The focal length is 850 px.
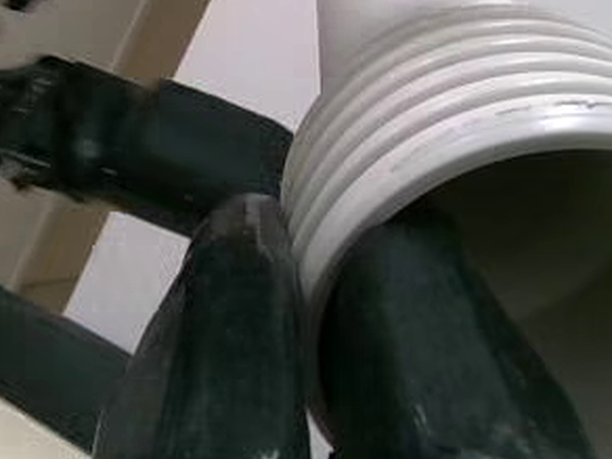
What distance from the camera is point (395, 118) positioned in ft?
0.263

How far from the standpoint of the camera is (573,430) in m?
0.066

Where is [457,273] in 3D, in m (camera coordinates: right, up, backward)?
(0.012, -0.003, -0.070)

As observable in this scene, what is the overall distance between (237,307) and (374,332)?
11 millimetres

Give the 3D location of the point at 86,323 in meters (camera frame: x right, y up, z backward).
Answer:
(-0.185, -0.079, -0.714)

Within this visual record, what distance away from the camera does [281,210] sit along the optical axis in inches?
3.34

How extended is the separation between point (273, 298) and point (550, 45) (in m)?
0.040

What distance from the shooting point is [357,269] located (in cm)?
7.3

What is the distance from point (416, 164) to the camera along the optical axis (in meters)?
0.074

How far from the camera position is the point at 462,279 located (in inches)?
2.74

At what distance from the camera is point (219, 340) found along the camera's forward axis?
0.216 feet

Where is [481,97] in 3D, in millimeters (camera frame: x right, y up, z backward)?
(16, 12, -77)

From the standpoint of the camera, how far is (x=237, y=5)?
2.343ft

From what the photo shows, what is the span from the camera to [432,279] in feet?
0.227

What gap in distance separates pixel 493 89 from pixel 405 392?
0.030m
